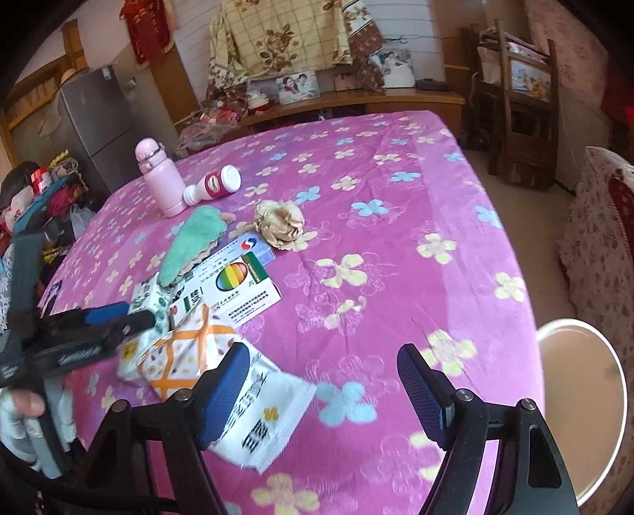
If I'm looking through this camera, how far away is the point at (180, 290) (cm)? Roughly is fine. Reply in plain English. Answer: The camera is 22 centimeters from the point at (180, 290).
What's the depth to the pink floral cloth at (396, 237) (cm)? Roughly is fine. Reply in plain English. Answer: That's 24 centimeters.
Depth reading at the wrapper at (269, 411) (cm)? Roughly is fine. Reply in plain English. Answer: Its depth is about 14 centimeters.
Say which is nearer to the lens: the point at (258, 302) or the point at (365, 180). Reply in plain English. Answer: It's the point at (258, 302).
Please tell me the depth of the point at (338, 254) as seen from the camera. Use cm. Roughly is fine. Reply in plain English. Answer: 24 centimeters from the camera.
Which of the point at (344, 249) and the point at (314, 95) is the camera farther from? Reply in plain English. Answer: The point at (314, 95) is more distant.
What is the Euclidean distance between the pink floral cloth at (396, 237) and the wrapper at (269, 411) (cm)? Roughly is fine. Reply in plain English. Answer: 19 centimeters or so.
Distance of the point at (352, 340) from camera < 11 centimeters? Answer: No
